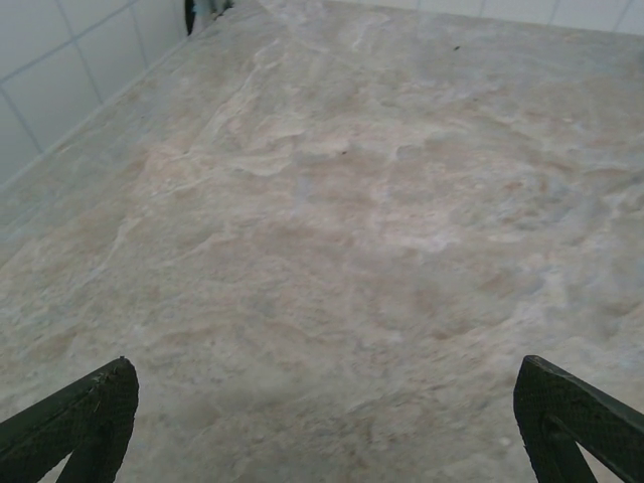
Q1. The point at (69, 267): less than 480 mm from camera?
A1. yes

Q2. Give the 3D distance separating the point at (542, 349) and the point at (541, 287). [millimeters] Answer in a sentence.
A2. I get 36 mm.

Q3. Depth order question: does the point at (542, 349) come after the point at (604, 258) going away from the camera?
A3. no

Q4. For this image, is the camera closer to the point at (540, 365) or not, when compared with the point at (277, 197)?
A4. yes

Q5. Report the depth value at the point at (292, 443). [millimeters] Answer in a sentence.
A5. I'd estimate 150 mm.

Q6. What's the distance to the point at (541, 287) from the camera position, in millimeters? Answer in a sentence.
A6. It's roughly 200 mm from the lens.

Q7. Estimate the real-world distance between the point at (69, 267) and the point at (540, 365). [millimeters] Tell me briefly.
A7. Approximately 216 mm.

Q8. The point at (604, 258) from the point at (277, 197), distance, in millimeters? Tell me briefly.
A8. Estimated: 187 mm.

